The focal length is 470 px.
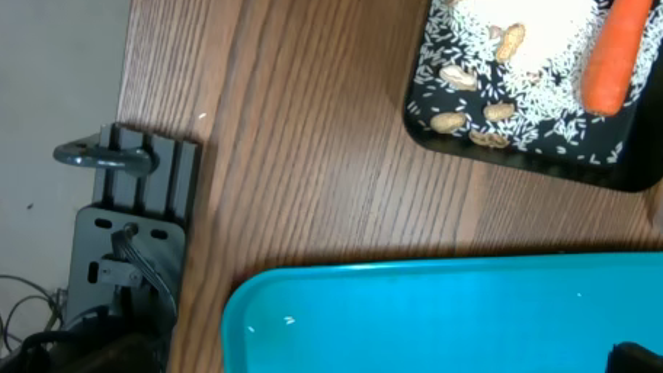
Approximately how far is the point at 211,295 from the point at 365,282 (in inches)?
4.50

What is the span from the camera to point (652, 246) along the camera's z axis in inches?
13.70

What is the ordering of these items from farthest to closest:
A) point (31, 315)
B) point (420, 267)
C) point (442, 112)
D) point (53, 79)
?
1. point (31, 315)
2. point (53, 79)
3. point (420, 267)
4. point (442, 112)

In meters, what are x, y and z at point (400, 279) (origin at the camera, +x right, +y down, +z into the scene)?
(0.053, 0.071, 0.355)

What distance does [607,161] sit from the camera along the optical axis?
1.093ft

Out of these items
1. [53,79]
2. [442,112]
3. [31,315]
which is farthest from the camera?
[31,315]

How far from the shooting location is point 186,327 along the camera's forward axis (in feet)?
1.197

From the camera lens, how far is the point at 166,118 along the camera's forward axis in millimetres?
332

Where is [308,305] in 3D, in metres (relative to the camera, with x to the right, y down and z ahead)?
(-0.016, 0.090, 0.361)

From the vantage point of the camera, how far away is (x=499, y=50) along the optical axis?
31.3cm

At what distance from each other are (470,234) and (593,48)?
156mm

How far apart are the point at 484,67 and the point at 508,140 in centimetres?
5.5

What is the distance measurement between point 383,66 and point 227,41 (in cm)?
10.4

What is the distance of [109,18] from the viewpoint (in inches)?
43.01

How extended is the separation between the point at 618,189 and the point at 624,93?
69mm

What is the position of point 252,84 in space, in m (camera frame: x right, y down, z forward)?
(-0.052, -0.069, 0.327)

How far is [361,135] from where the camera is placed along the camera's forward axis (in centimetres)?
33.4

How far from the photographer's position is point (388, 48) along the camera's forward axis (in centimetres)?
32.1

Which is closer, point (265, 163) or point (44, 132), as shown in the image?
point (265, 163)

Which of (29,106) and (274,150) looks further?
(29,106)

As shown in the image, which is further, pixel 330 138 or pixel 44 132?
pixel 44 132

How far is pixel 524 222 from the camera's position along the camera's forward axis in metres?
0.345

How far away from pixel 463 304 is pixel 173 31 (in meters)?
0.284
